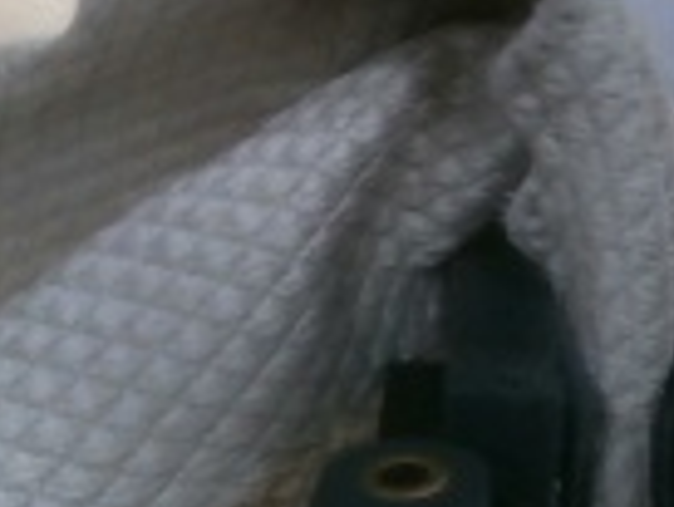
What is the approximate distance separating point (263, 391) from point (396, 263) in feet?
0.052

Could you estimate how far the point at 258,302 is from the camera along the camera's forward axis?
0.090 meters

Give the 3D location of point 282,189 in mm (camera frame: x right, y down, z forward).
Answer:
(-4, -5, 90)

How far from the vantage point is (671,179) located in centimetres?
8.2

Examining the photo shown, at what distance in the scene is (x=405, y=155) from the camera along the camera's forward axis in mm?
93

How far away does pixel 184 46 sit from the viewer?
0.099 meters

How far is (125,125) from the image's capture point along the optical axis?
10.1 centimetres

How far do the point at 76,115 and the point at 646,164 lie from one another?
0.052 m

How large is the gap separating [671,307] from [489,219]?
1.9cm

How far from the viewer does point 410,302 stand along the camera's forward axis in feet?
0.313

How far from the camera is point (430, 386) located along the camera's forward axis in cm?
8.4

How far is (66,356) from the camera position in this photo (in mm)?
90

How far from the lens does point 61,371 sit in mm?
90

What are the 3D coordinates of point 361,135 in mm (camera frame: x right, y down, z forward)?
(2, -10, 91)

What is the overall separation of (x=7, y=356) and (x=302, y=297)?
2.4 cm

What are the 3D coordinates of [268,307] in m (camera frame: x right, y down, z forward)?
(-0.005, 0.004, 0.091)
